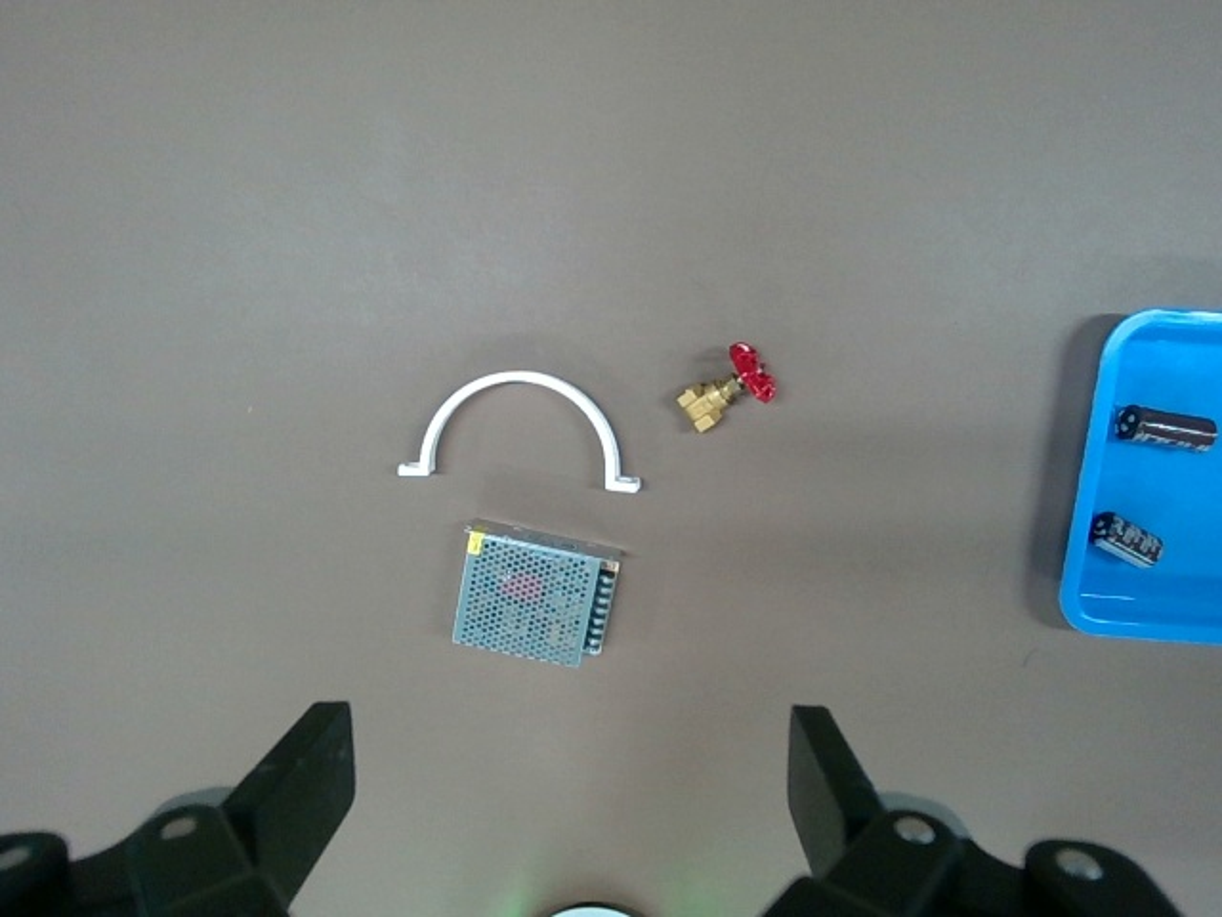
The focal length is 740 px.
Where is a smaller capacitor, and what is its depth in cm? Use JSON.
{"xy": [1114, 533], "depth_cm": 58.6}
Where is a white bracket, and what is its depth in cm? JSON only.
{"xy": [417, 469], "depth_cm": 60.6}
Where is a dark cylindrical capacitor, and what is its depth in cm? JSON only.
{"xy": [1142, 425], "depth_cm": 57.1}
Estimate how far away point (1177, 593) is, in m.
0.621
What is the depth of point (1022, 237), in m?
0.579
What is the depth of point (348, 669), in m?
0.666
